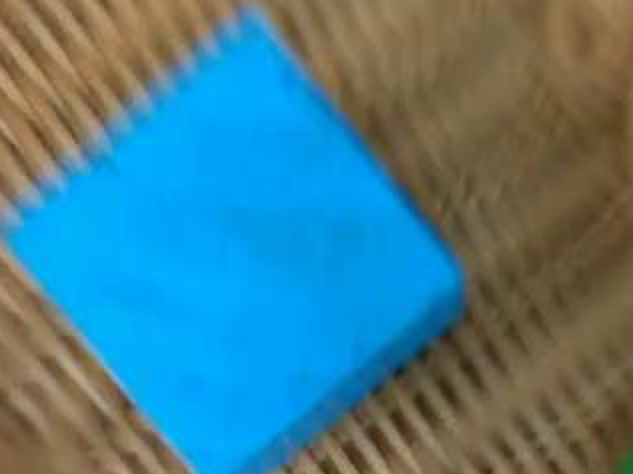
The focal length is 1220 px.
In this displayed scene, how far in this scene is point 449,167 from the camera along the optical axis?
236 millimetres

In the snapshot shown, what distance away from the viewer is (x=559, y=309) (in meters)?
0.230

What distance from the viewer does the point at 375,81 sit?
0.784 feet

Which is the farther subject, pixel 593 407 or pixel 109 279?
pixel 593 407

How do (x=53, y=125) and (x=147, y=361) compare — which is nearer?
(x=147, y=361)

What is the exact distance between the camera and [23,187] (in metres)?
0.242

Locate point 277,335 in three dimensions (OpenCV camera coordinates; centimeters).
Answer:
(-0.6, 1.5, 18.3)

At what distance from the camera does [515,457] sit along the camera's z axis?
22.7cm

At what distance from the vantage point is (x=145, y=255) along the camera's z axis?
186mm

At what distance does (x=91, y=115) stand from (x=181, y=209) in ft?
0.210

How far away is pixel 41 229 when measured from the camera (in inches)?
7.43

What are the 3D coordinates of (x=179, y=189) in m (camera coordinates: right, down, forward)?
(-0.020, -0.007, 0.186)

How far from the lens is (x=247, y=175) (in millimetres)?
185

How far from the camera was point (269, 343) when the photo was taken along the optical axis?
0.183 m

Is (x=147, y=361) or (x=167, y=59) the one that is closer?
(x=147, y=361)

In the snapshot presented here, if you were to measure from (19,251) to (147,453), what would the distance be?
2.41 inches

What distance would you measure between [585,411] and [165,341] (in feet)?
0.285

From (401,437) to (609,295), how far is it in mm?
48

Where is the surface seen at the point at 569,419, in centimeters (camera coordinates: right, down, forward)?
(4.8, 3.5, 22.7)

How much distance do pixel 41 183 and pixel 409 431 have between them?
0.085m

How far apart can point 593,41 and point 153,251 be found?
9.4 cm
